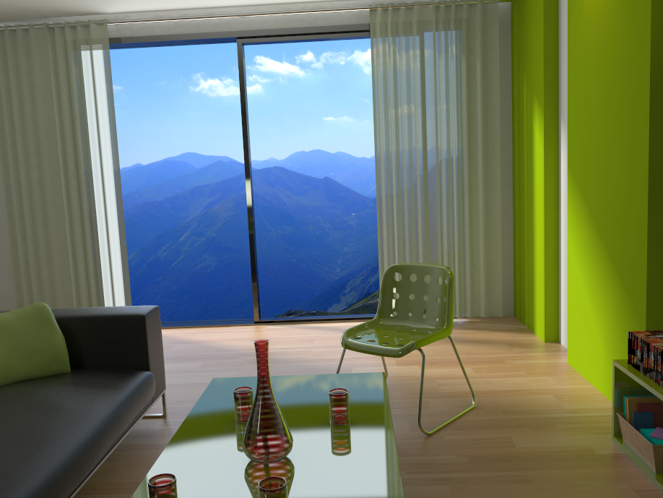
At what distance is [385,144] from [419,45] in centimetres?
83

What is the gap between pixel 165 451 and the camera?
2210 millimetres

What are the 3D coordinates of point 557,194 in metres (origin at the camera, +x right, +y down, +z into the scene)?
(1.58, -0.38, 4.49)

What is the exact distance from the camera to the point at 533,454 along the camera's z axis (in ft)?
9.28

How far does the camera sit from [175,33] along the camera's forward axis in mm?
5325

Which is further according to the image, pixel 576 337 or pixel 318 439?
pixel 576 337

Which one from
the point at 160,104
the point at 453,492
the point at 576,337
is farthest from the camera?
the point at 160,104

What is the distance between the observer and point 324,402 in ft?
8.57

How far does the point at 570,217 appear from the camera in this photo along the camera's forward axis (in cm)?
395

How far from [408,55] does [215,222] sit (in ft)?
23.0

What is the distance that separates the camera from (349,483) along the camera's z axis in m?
1.92

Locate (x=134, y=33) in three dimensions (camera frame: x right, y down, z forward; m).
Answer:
(-1.63, -1.78, 5.34)

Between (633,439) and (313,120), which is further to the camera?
(313,120)

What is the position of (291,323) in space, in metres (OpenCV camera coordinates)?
(-0.35, 0.65, 5.56)

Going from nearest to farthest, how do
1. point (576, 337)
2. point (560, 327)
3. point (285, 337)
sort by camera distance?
point (576, 337)
point (560, 327)
point (285, 337)

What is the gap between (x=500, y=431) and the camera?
3.09 meters

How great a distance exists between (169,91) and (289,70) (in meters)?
2.12

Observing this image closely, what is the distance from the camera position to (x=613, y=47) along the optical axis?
127 inches

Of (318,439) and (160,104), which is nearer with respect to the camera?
(318,439)

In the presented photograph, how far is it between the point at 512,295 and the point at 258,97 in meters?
7.27

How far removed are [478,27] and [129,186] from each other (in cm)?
750

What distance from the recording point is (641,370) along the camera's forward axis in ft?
8.89

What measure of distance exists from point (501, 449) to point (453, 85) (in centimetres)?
319
